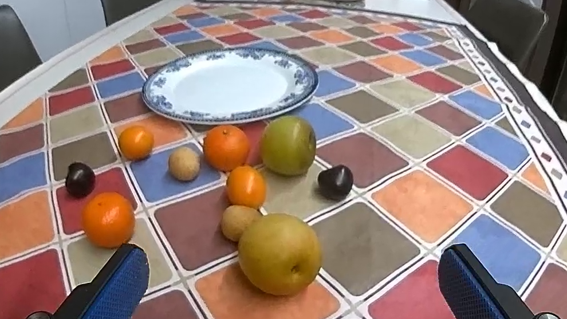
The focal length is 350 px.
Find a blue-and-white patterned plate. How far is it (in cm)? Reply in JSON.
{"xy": [245, 84], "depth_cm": 44.2}
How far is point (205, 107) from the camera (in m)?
0.39
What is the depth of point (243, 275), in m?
0.22
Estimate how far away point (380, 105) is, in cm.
41.4
